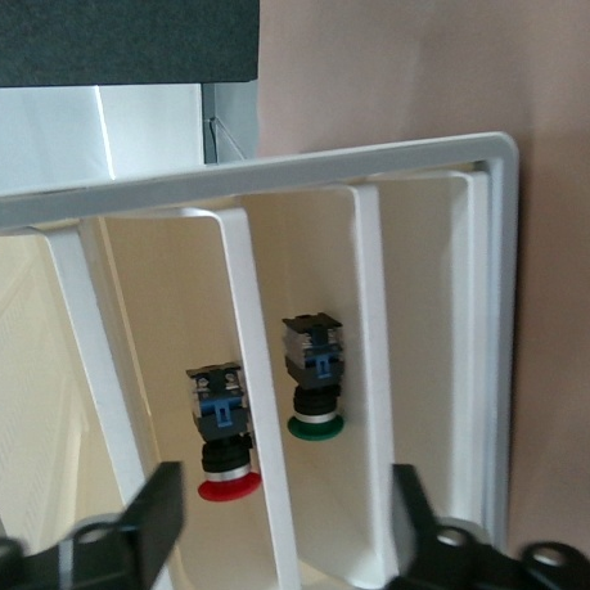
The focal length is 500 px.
Input: If the photo were cut along a vertical line running between the green-capped button seen at (316, 378) and the red button seen at (223, 431), which piece would hold the red button seen at (223, 431), the right or left one?
Output: left
Input: Seen from the camera, is the motion right or left when the hand shifts sideways from where the green-capped button seen at (316, 378) is to where the red button seen at (223, 431) is?
Output: left
